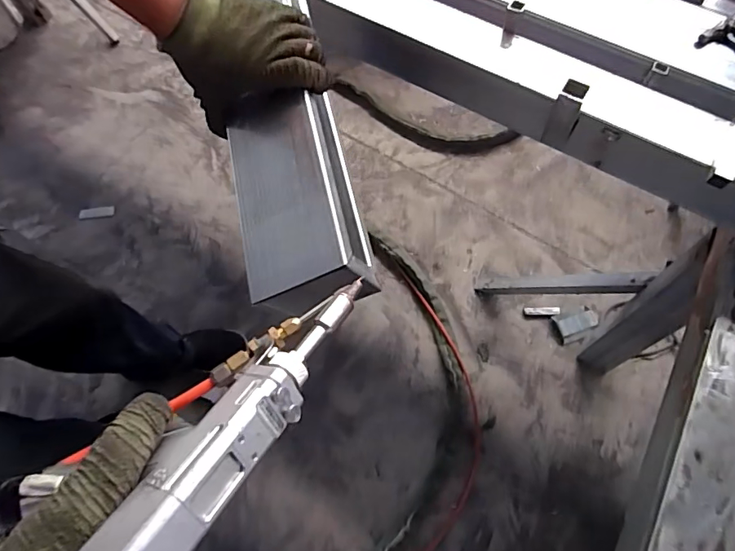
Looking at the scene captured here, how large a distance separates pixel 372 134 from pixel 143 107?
2.446 feet

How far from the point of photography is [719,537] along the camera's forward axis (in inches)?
18.94

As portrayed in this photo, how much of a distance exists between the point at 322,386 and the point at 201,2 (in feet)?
2.918

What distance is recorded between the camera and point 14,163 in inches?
58.56

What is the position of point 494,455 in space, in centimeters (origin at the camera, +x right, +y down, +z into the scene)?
(29.6, 41.8, 111.5)

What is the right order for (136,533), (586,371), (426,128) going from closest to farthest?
(136,533) → (586,371) → (426,128)

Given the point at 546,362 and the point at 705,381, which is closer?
the point at 705,381

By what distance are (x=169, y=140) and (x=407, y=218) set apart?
77.7 cm

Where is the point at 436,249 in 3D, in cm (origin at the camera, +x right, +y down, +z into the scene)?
(19.2, -7.2, 134.2)

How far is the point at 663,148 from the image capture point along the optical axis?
56.6 cm

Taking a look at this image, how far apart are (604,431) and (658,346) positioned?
0.255 metres

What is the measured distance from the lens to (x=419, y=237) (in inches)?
54.09

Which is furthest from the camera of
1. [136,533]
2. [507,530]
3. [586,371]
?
[586,371]

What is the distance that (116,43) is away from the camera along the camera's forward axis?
1668mm

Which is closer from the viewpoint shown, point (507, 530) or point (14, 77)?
point (507, 530)

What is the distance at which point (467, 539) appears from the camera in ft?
3.521

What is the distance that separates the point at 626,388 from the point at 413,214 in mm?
710

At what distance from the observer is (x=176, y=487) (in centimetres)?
24.8

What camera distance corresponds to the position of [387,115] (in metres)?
1.491

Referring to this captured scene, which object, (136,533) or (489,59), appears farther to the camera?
(489,59)

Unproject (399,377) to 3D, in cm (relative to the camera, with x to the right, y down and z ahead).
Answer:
(7.9, 25.4, 119.2)

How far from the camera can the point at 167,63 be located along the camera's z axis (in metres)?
1.602

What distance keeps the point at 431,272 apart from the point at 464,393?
1.089 feet
